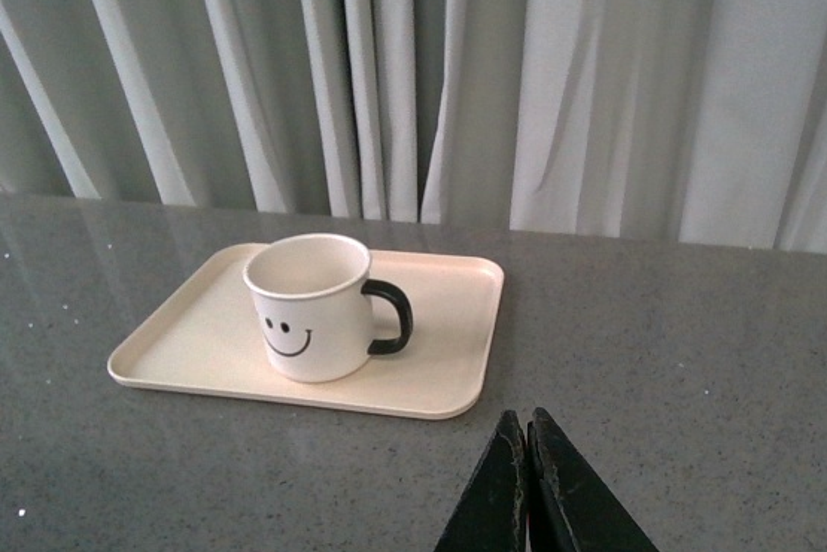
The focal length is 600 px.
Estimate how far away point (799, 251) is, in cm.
64.5
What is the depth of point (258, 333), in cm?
52.3
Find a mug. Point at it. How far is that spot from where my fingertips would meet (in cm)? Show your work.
Where the fingertips would meet: at (523, 427), depth ≈ 10.0 cm
Mug: at (325, 330), depth ≈ 43.3 cm
Ahead = object depth − fingertip depth = 43.3 − 10.0 = 33.3 cm
Right of the fingertips ≈ -11.9 cm
Down from the fingertips ≈ 0.4 cm
Straight-line distance = √(ahead² + right² + down²) = √(33.3² + (-11.9)² + 0.4²) = 35.4 cm
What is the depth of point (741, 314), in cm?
54.6
